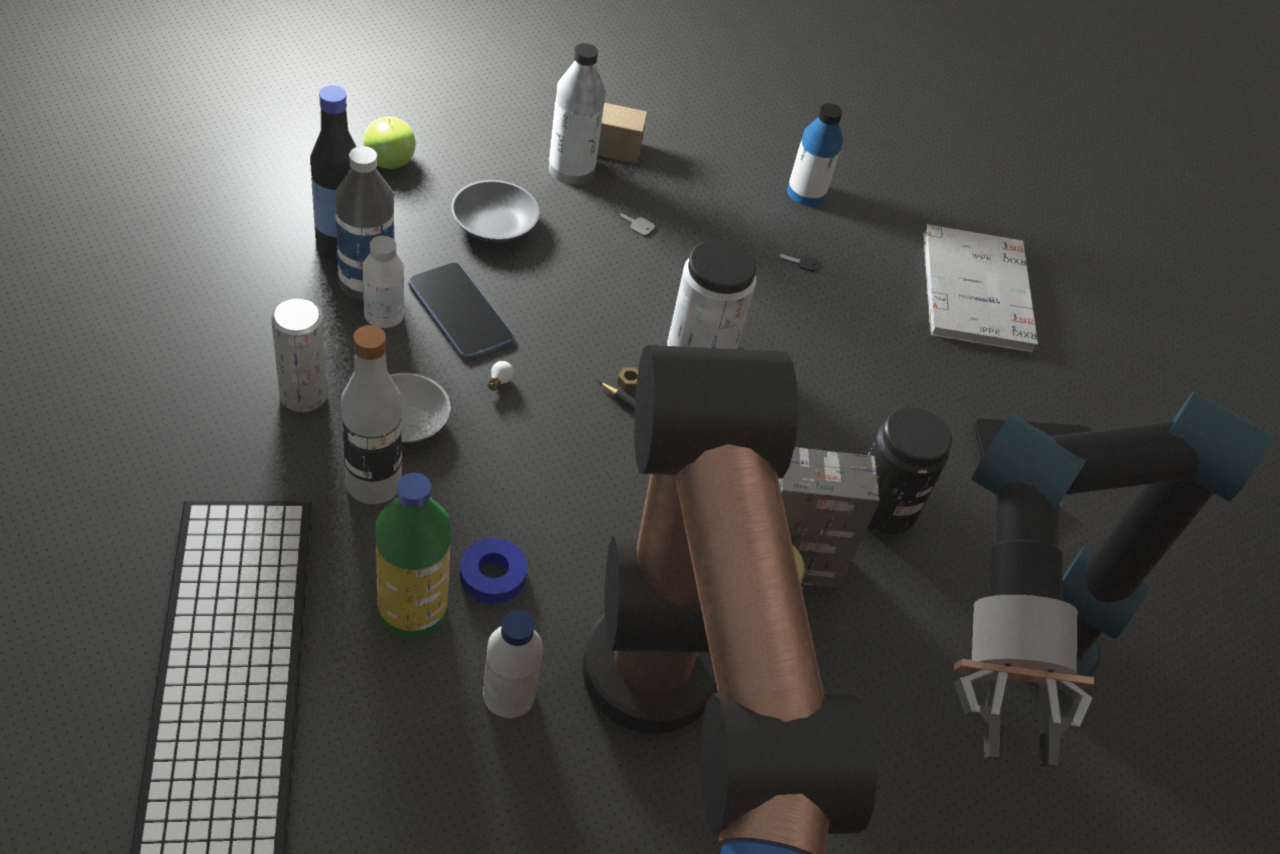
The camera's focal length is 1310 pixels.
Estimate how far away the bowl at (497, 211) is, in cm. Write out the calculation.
Physical size ≈ 11.2 cm
Opposite edges: (452, 211), (538, 211)
Size in pixels = 538 - 452 = 86 px
Distance = focal length * physical size / size in pixels = 1310 * 11.2 / 86 = 170.6 cm
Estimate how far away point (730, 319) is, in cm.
152.9
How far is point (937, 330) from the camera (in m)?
1.697
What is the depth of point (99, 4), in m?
1.904
